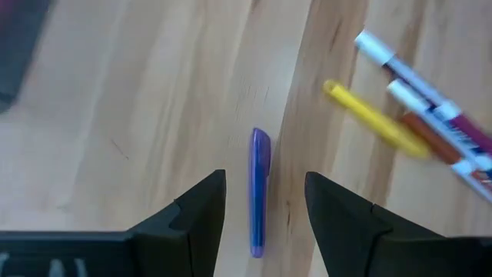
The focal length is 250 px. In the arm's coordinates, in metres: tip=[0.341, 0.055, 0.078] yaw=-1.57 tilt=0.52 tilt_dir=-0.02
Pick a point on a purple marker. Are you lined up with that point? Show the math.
Purple marker: at (260, 185)
Spot straight below the gripper: (262, 184)
Gap right in the picture ≈ -0.001 m
Gap up in the picture ≈ 0.000 m
Picture right, in the arm's axes = (cos(yaw), sin(yaw)) = (cos(-1.57), sin(-1.57)) = (0.001, -1.000)
Picture up, in the arm's axes = (-sin(yaw), cos(yaw)) = (1.000, 0.001)
Move = gap right × picture right + gap up × picture up = -0.001 × (0.001, -1.000) + 0.000 × (1.000, 0.001) = (0.000, 0.001) m
Target = tip + move = (0.341, 0.055) + (0.000, 0.001) = (0.341, 0.056) m
Length of the move = √(0.000² + 0.001²) = 0.001 m
Lined up (within 0.02 m)? 0.001 < 0.02, so yes
